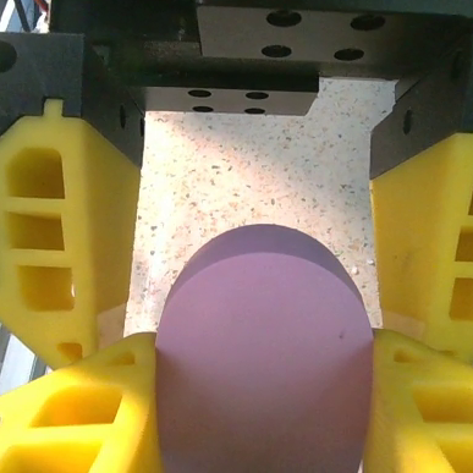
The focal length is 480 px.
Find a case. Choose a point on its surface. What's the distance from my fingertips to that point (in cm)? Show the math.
Where the fingertips would meet: at (265, 362), depth ≈ 9.3 cm
Case: at (264, 363), depth ≈ 8.2 cm
Ahead = object depth − fingertip depth = 8.2 − 9.3 = -1.1 cm
Right of the fingertips ≈ 0.0 cm
Down from the fingertips ≈ -0.4 cm
Straight-line distance = √(ahead² + right² + down²) = √((-1.1)² + 0.0² + (-0.4)²) = 1.2 cm
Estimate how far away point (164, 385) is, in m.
0.07
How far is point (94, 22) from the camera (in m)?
0.10
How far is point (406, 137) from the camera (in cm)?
11.3
